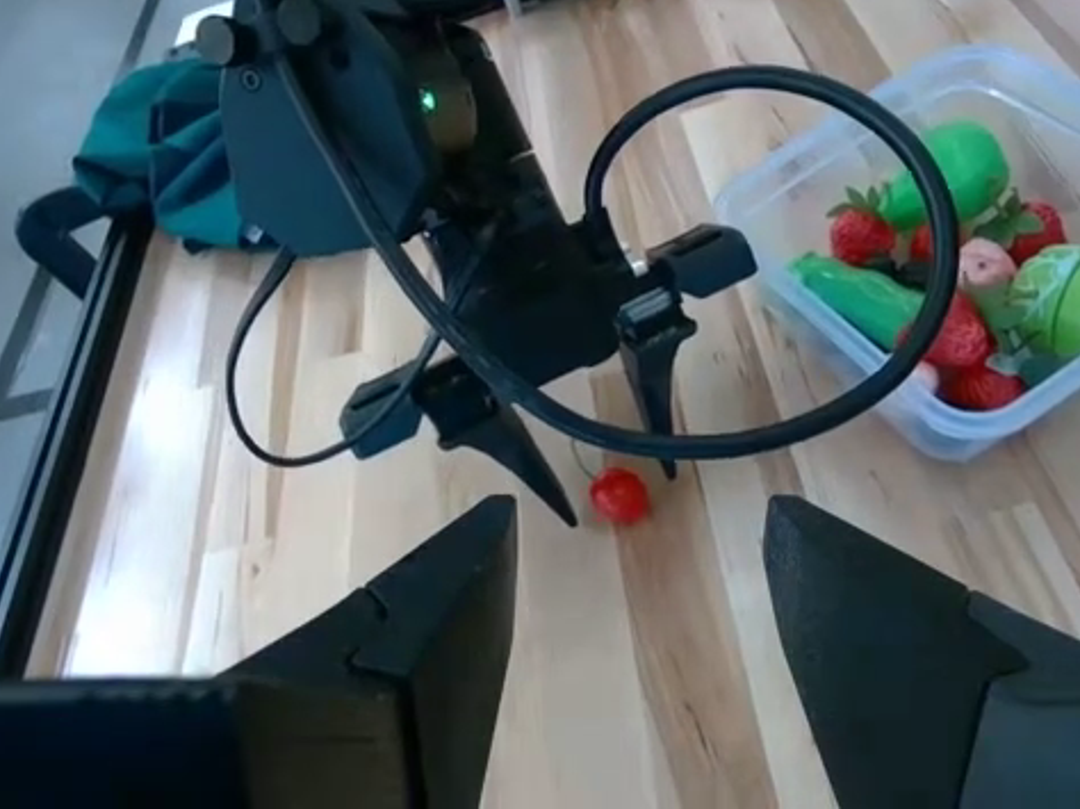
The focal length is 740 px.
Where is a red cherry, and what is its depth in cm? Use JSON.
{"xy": [616, 491], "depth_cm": 33.2}
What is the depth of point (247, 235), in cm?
48.3
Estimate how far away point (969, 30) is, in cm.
44.9
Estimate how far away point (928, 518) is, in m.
0.307
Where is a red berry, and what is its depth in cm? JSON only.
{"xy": [980, 388], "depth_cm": 30.9}
